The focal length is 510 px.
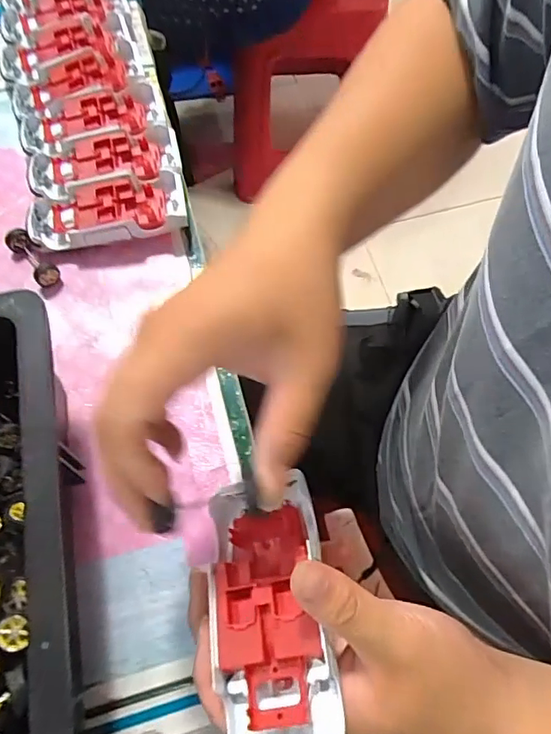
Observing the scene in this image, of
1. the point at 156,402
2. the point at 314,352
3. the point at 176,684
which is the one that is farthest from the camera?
the point at 176,684

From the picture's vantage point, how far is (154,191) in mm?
435

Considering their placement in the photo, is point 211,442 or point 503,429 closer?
point 503,429

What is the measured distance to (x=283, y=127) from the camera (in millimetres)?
1600

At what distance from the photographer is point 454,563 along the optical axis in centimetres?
33.8

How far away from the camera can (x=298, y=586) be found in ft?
0.68

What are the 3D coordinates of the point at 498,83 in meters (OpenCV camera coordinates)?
(0.134, -0.171, 0.305)

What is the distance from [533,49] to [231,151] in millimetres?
1138

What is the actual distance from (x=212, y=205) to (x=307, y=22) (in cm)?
47.7

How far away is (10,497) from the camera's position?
1.024 feet

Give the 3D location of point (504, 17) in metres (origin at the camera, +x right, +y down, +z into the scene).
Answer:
(0.121, -0.185, 0.268)

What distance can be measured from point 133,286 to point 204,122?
1.24m

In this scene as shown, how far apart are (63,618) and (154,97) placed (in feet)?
1.46

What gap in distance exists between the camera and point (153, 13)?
3.039ft

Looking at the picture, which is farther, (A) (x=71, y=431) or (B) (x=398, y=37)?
(A) (x=71, y=431)

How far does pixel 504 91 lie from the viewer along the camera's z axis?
12.16 inches

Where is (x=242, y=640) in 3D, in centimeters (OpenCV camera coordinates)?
(-1.5, 12.3, 22.7)

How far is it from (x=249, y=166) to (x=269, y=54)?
32.9 cm

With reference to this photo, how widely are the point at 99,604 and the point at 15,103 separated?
17.91 inches

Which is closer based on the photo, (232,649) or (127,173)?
(232,649)

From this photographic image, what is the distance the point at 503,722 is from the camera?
227 millimetres

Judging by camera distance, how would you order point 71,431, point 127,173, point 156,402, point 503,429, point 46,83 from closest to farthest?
1. point 156,402
2. point 503,429
3. point 71,431
4. point 127,173
5. point 46,83

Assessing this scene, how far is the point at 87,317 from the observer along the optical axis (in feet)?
1.33
